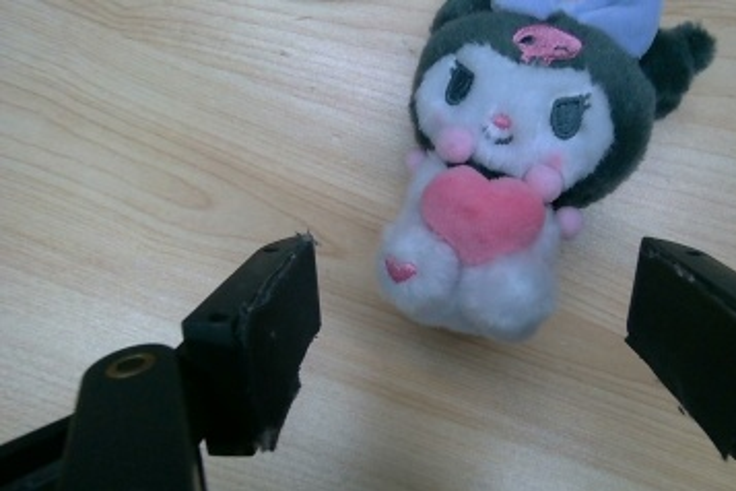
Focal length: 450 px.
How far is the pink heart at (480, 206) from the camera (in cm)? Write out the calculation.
Physical size ≈ 2.7 cm
Endpoints: (446, 171), (520, 249)
Size in pixels = √((520 - 446)² + (249 - 171)²) = 108 px
Distance = focal length × physical size / size in pixels = 450 × 2.7 / 108 = 11.2 cm
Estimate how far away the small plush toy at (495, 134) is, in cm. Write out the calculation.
Physical size ≈ 6.2 cm
Endpoints: (415, 83), (598, 199)
Size in pixels = √((598 - 415)² + (199 - 83)²) = 217 px
Distance = focal length × physical size / size in pixels = 450 × 6.2 / 217 = 12.9 cm
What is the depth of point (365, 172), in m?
0.16
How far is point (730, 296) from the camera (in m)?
0.07
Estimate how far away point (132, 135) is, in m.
0.16
